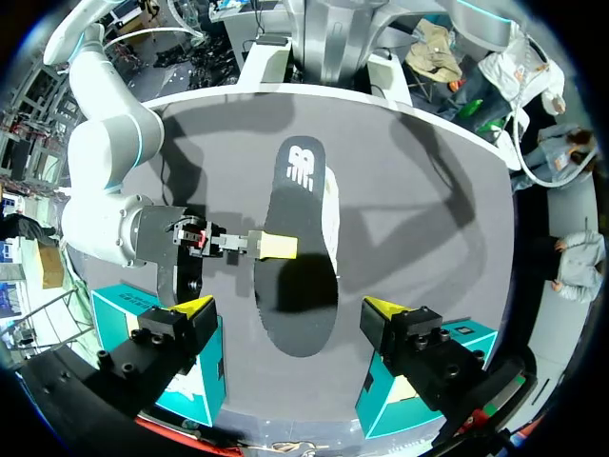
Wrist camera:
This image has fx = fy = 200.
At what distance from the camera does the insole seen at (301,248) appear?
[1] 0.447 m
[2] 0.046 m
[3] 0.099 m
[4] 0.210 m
4
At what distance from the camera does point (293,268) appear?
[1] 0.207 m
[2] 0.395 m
1
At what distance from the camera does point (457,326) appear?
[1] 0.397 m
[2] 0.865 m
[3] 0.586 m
1
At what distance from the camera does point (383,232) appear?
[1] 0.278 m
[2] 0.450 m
2
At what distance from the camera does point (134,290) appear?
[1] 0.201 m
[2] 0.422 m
2
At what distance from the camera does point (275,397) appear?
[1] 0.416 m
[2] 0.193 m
1
